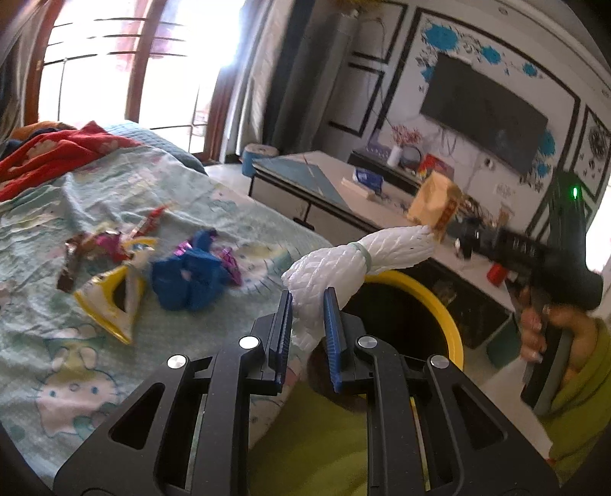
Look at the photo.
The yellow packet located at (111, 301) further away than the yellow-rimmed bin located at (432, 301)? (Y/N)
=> N
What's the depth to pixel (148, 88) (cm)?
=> 113.5 centimetres.
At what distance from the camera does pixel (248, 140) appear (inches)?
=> About 75.9 inches.
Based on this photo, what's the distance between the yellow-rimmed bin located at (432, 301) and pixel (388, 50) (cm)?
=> My estimate is 259.0 centimetres.
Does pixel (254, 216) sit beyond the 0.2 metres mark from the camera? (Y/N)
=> Y
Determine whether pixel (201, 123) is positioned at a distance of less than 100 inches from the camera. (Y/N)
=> Y
